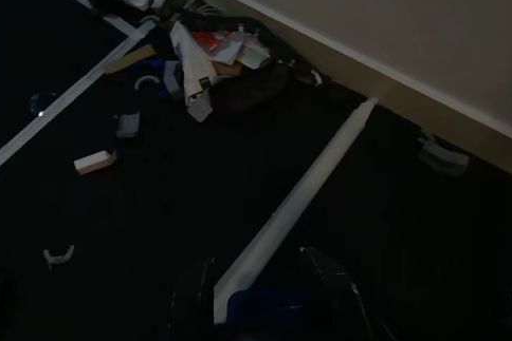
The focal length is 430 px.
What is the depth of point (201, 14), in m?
1.031
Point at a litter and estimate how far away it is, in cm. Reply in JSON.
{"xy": [102, 158], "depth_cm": 93.3}
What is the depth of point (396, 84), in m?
0.862
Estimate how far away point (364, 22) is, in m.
0.819
